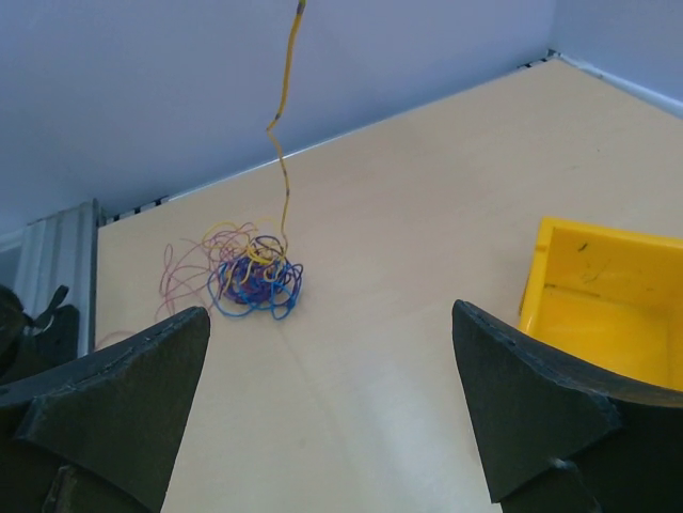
[request] Estimate how much forward motion is left before the fingertips draw level with the yellow bin located at [608, 310].
[reply] 10.7cm
[request] gripper has to go left to reach the yellow bin located at [608, 310]?
[reply] No
